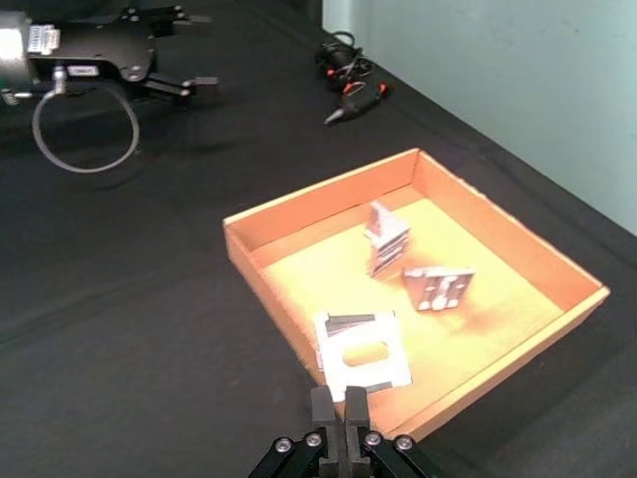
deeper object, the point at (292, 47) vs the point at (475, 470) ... the point at (292, 47)
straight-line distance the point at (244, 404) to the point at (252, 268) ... 0.095 m
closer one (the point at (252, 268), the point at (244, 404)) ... the point at (244, 404)
